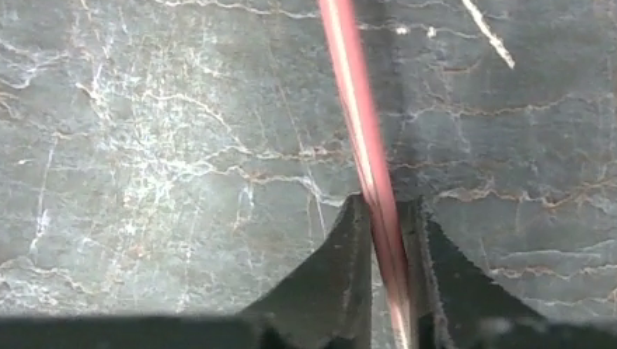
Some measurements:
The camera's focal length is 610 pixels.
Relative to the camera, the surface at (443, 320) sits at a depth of 2.9 inches.
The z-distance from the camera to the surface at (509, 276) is 6.0 inches.
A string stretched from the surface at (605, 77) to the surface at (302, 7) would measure 2.9 inches.
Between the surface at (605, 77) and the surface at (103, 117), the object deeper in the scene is the surface at (103, 117).
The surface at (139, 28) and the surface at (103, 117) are 1.0 inches apart.
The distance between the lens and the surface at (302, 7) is 5.7 inches.
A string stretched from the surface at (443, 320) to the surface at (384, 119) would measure 3.2 inches.
